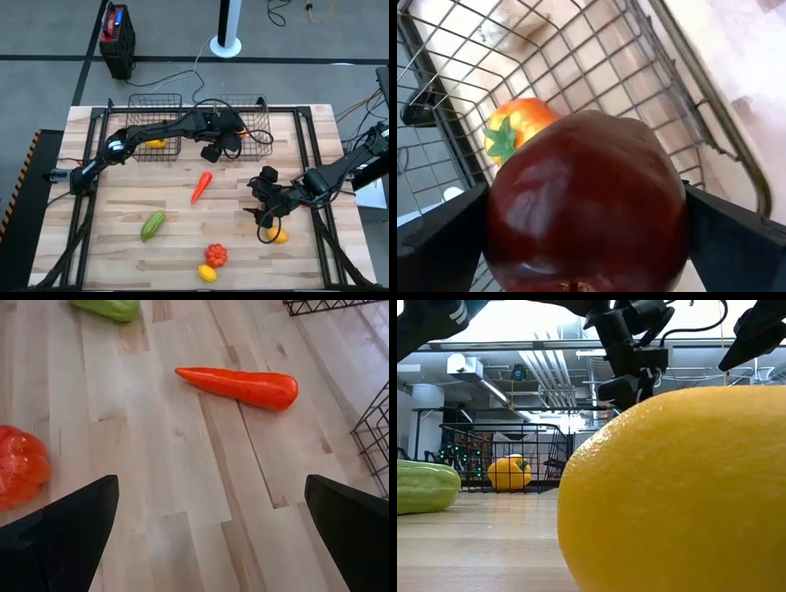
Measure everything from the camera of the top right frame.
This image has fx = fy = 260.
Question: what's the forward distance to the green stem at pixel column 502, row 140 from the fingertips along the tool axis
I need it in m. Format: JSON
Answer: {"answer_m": 0.123}

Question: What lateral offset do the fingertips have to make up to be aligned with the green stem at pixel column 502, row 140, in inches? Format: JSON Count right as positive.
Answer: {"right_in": -2.4}

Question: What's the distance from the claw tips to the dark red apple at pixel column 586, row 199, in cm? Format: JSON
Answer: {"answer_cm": 3.7}

